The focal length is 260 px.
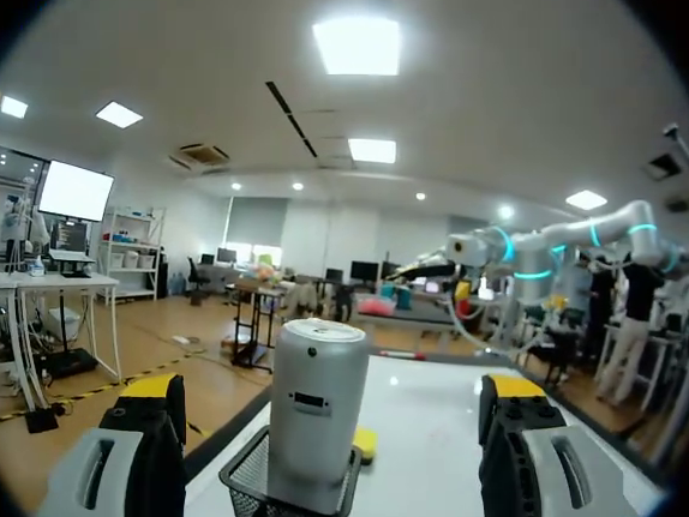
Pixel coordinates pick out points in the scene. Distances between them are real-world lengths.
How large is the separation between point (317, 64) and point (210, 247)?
510.1 cm

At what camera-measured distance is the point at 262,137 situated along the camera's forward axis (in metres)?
3.013

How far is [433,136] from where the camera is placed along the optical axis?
2.611m

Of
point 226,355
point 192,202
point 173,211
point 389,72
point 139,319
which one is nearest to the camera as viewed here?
point 389,72

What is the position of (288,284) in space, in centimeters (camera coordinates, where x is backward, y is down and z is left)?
(-249.9, 26.4, 55.8)

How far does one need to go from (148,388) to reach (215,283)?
232.81 inches

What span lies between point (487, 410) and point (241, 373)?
89.91 inches

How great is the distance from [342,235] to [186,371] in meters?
4.046

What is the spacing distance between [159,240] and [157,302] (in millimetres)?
1163

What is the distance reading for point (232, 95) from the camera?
2.036 meters

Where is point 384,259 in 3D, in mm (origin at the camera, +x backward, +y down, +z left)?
(-5107, 23, -813)

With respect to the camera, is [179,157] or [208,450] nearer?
[208,450]

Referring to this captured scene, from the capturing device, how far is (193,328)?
9.164 ft

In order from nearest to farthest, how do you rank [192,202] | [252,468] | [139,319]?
[252,468] → [139,319] → [192,202]

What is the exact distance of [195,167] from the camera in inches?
156.66

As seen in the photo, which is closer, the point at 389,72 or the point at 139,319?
the point at 389,72

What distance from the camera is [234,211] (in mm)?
5532

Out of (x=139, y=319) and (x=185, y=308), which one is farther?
(x=185, y=308)

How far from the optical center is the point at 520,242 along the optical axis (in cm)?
52.6

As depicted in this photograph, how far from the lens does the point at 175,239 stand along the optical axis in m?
4.475

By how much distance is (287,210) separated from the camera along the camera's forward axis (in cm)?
542.3

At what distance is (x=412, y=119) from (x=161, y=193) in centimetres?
456.5

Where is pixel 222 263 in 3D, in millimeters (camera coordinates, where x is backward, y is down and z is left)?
(-5441, 93, 2825)
